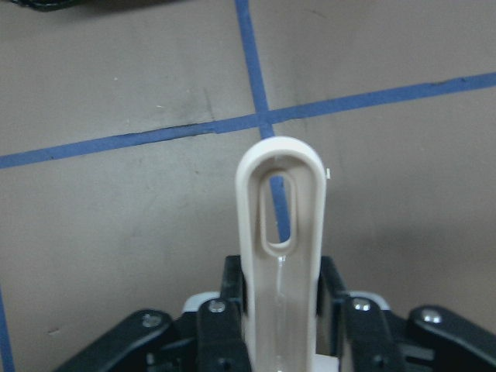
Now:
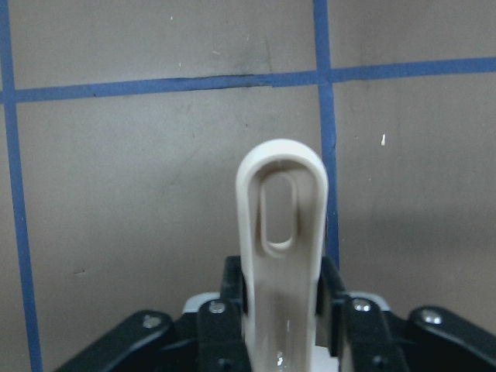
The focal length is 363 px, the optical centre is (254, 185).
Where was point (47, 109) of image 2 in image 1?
[10, 177]
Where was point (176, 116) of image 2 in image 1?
[129, 170]
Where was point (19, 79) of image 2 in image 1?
out of view
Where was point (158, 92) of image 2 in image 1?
[111, 150]
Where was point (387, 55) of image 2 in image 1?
[321, 92]
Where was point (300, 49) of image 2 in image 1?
[238, 95]
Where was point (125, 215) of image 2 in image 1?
[91, 270]
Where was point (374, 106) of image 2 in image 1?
[315, 141]
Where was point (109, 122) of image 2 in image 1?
[68, 182]
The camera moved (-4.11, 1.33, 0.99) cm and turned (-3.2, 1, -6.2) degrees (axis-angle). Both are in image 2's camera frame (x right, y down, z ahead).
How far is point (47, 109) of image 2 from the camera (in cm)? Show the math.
Match in image 1: (10, 177)
Lens distortion: small
Corrected for the turn = (10, 177) rotated by (3.2, -1, 6.2) degrees = (3, 129)
Disparity in x = 3 − 47 = -44 px
Pixels from centre = 3 − 254 = -251 px
Depth = (focal length × move right − pixels from centre × move ahead) ÷ disparity = (363 × (-4.11) − (-251) × 0.99) ÷ (-44) = (-1491.93 − (-248.49)) ÷ (-44) = -1243.44 ÷ (-44) = 28.3 cm
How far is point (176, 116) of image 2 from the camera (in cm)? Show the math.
Match in image 1: (129, 170)
Lens distortion: small
Corrected for the turn = (129, 170) rotated by (3.2, -1, 6.2) degrees = (125, 136)
Disparity in x = 125 − 176 = -51 px
Pixels from centre = 125 − 254 = -129 px
Depth = (focal length × move right − pixels from centre × move ahead) ÷ disparity = (363 × (-4.11) − (-129) × 0.99) ÷ (-51) = (-1491.93 − (-127.71)) ÷ (-51) = -1364.22 ÷ (-51) = 26.7 cm
